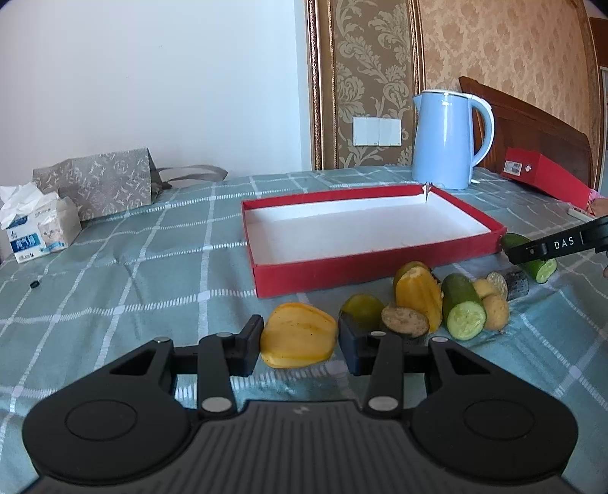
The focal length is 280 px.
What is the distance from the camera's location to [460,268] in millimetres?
282

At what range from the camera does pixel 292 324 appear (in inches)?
5.24

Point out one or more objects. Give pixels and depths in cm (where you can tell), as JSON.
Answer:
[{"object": "red box lid", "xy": [543, 178]}, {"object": "teal checked cloth", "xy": [133, 273], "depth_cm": 28.9}, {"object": "green round fruit", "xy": [363, 308], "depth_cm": 18.8}, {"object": "grey paper bag", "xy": [99, 180], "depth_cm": 45.1}, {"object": "tissue pack", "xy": [38, 228]}, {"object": "red shallow box", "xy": [361, 266], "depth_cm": 25.4}]

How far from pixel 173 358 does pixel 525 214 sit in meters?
0.615

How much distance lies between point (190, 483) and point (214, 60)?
2.948 feet

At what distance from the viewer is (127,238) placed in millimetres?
380

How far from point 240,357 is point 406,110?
3.070 ft

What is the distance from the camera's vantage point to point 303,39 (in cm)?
64.3

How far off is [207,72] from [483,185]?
2.727 feet

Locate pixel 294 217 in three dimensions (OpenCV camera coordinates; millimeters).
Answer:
(-9, -52, 410)

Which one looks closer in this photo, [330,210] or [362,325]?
[362,325]

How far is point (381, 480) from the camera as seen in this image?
0.037 m

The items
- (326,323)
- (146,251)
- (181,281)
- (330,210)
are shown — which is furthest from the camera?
(330,210)

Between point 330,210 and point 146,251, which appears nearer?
point 146,251

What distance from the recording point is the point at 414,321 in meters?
0.172

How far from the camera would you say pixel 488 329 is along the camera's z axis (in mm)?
187

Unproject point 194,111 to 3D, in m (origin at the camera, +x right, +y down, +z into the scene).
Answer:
(-0.310, -0.413, 0.714)

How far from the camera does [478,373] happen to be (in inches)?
2.79
